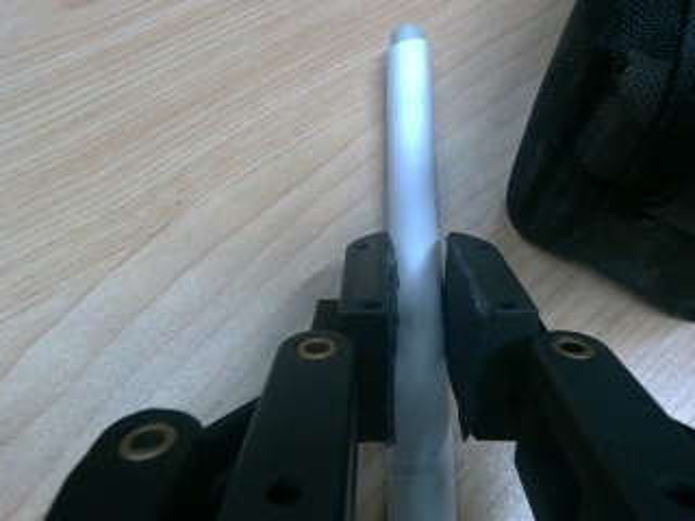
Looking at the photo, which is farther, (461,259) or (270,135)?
(270,135)

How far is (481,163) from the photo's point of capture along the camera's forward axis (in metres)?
0.128

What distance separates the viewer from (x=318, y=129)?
13.4cm

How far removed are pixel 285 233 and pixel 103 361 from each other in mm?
51

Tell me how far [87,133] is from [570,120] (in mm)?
125

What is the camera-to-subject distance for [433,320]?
90 mm

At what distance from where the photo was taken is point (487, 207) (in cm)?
12.2

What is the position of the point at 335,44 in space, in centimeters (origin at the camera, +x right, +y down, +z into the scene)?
(-0.4, -6.8, 14.8)

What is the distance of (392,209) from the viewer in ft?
0.330

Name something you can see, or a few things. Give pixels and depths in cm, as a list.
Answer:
- slim silver pen [413, 163]: 10.3 cm

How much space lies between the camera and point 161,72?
5.68 inches

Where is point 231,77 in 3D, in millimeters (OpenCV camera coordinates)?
(-35, -55, 143)

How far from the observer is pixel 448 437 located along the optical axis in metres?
0.082

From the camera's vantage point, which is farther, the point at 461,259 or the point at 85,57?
the point at 85,57

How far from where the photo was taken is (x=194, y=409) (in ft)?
0.341

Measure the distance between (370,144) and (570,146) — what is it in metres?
0.059

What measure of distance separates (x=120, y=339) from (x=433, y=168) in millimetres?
82

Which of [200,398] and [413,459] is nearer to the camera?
[413,459]
